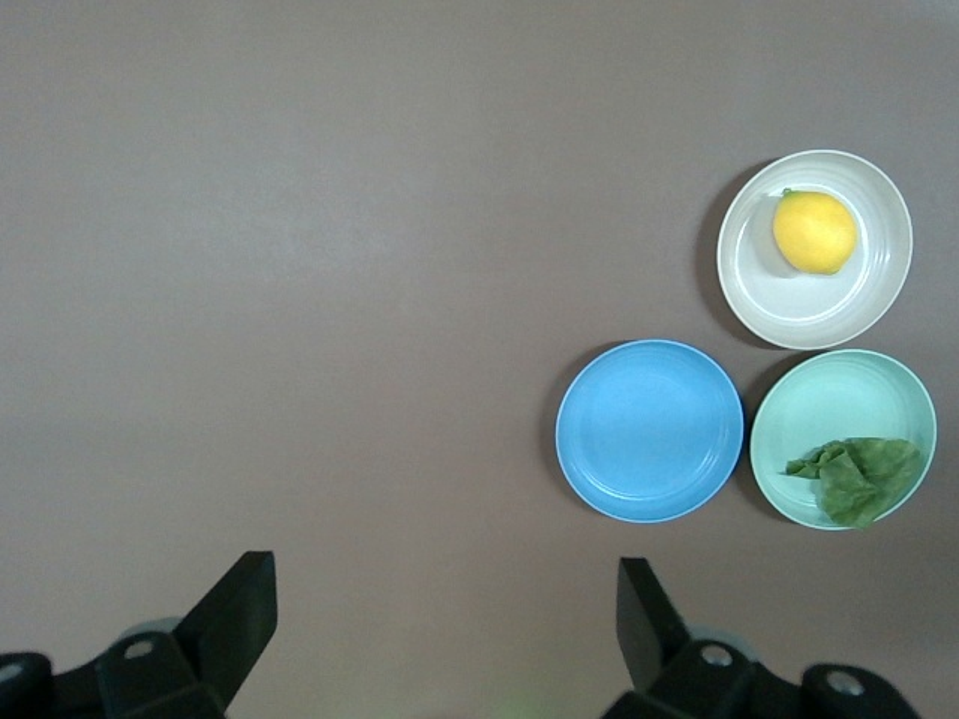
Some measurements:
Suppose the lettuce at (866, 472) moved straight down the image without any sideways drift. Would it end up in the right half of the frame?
yes
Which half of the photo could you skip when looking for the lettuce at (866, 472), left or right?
left
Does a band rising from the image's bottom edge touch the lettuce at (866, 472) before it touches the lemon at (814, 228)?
yes
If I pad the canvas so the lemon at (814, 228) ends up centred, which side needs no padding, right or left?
left
